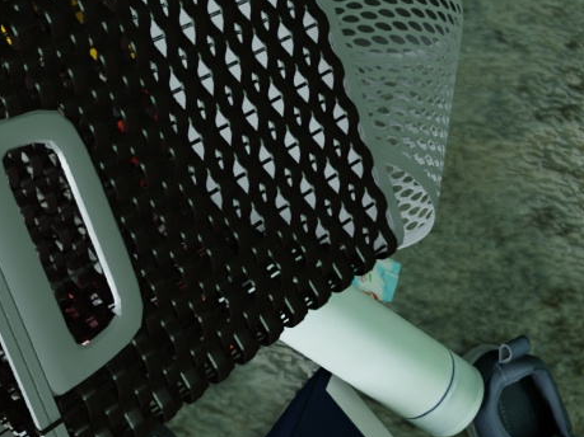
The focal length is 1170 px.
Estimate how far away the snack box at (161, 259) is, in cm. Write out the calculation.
Edge pixels: (55, 288), (218, 289)
Actual span ≈ 12.1 cm
Span in the image = √((218 - 55)² + (289 - 288)²) = 163 px
Depth = focal length · actual span / span in the image = 1170 · 12.1 / 163 = 86.9 cm
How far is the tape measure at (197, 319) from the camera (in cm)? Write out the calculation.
Edge pixels: (153, 320), (233, 320)
Actual span ≈ 6.1 cm
Span in the image = 233 - 153 = 80 px
Depth = focal length · actual span / span in the image = 1170 · 6.1 / 80 = 89.2 cm
